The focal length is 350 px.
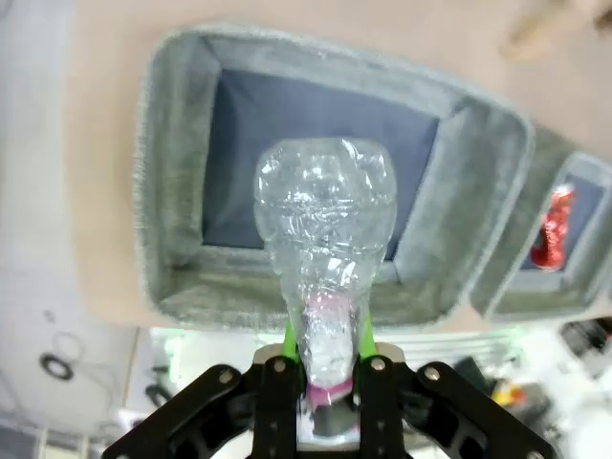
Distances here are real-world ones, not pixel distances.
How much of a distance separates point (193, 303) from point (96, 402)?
2.206m

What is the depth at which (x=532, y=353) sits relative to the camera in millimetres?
726

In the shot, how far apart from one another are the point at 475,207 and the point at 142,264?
289 millimetres

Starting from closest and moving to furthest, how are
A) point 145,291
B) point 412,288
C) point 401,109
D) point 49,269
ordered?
point 145,291 → point 401,109 → point 412,288 → point 49,269

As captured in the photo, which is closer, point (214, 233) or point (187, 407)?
point (187, 407)

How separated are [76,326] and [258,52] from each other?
1762mm

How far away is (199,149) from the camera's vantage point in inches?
10.75

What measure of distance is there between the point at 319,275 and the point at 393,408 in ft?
0.153

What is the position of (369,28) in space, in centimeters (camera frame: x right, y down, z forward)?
(5.1, -17.3, 25.2)

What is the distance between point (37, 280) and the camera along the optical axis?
1269 millimetres

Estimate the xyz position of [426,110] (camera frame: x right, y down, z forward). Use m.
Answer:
(0.108, -0.114, 0.291)

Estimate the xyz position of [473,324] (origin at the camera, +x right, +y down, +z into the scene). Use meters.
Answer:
(0.253, 0.138, 0.478)

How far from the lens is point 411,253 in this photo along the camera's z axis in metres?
0.362

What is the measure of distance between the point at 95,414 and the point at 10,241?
1.382 meters

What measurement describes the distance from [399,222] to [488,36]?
0.701ft

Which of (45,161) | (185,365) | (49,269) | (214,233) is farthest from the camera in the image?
(49,269)

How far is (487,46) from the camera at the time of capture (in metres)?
0.271

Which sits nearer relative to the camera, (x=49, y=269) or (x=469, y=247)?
(x=469, y=247)

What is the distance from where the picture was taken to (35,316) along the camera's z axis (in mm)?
1367

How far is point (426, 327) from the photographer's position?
31.9 centimetres

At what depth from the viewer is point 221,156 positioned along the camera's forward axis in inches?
11.09

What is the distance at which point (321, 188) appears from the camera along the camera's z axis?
0.110 metres

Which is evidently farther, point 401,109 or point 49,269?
point 49,269
